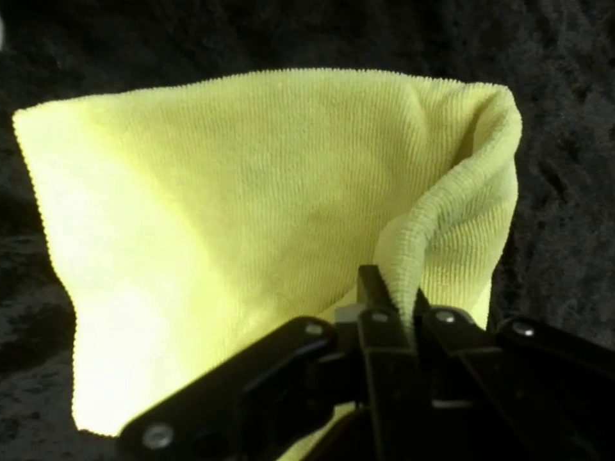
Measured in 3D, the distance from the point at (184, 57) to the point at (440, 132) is 11 cm.
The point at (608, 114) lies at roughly 22 cm from the camera.
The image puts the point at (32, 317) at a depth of 22 cm.
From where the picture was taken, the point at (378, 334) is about 12 cm away.
